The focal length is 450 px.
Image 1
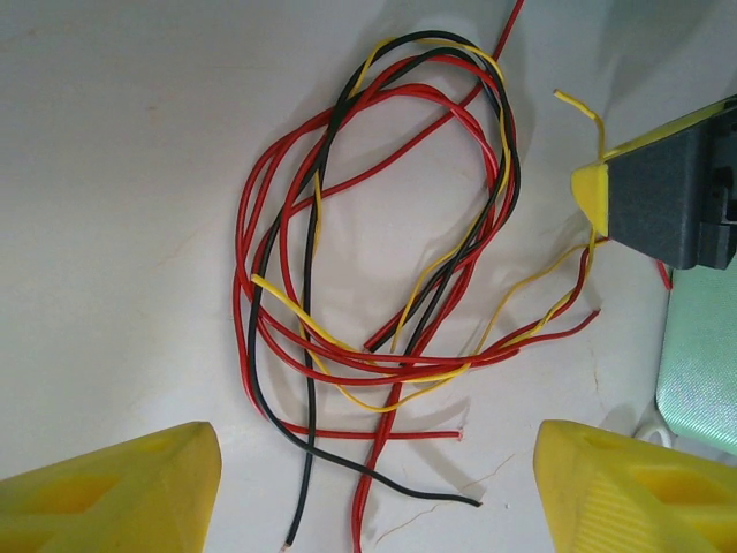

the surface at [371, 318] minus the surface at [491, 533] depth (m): -0.048
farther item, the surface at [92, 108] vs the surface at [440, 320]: surface at [440, 320]
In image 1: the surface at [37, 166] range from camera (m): 0.160
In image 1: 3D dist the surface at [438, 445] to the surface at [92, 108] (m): 0.224
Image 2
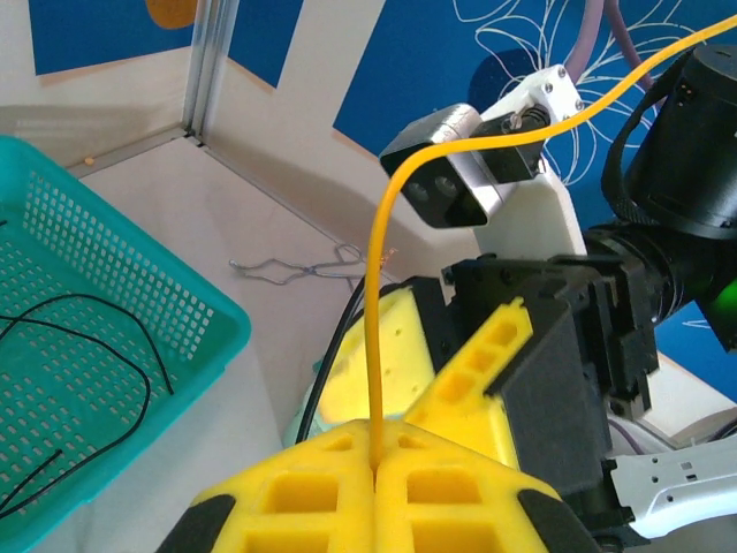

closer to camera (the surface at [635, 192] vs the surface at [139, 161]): surface at [635, 192]
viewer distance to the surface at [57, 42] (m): 0.512
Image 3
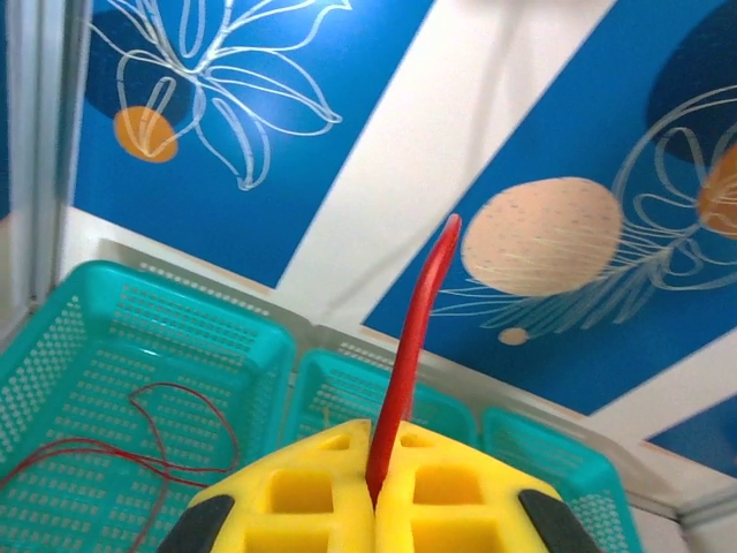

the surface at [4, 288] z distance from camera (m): 0.521
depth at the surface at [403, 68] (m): 0.396
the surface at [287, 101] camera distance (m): 0.421
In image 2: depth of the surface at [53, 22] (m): 0.494
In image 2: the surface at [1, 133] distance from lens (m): 0.520
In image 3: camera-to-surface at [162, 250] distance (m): 0.551
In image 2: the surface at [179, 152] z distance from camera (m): 0.725
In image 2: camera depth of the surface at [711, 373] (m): 0.670
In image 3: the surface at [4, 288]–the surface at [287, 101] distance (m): 0.403
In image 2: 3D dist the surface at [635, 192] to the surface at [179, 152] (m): 0.695
